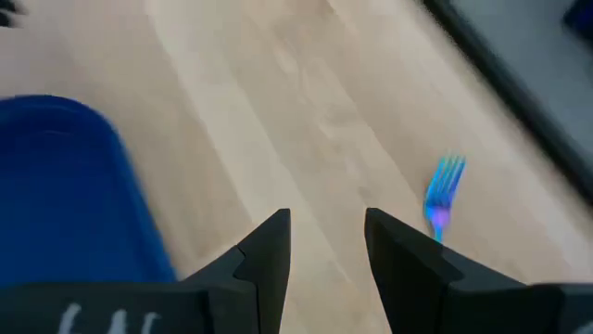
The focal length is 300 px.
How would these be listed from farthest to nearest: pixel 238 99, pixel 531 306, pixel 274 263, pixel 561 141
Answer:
pixel 561 141 → pixel 238 99 → pixel 274 263 → pixel 531 306

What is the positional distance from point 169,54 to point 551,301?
0.307 meters

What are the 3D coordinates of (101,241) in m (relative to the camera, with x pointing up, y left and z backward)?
(-0.051, 0.138, -0.209)

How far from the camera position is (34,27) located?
260 millimetres

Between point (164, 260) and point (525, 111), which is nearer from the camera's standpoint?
point (164, 260)

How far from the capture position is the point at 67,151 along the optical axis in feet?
0.745

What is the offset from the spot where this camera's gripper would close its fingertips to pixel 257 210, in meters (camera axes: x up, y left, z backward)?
(-0.014, 0.043, -0.129)

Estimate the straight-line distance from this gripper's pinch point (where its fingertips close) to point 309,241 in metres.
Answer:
0.133

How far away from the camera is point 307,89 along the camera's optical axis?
288mm

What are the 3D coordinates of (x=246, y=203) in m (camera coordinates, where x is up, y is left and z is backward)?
(-0.028, 0.041, -0.239)

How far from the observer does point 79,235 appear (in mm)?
208

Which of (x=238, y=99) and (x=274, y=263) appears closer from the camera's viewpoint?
(x=274, y=263)

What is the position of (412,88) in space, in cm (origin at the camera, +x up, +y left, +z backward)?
(8.3, -12.0, -31.0)

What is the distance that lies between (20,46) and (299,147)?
0.251 m

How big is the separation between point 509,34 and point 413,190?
2.012 m

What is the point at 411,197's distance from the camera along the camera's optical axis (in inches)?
10.46

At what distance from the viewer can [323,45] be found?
0.311m

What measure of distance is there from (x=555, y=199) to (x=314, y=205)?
242mm

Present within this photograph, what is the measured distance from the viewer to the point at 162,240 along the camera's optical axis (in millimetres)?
217

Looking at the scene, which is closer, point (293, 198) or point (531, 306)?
point (531, 306)

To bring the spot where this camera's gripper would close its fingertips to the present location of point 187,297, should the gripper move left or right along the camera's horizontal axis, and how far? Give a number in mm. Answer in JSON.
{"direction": "left", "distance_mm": 24}

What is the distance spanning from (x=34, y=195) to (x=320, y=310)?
0.222 m

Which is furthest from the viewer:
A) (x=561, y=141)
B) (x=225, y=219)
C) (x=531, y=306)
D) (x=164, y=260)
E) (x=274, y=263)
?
(x=561, y=141)

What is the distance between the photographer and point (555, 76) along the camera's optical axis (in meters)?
1.661

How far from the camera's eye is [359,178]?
263 millimetres

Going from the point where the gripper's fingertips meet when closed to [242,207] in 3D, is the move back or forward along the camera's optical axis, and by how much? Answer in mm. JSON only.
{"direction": "forward", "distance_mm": 128}
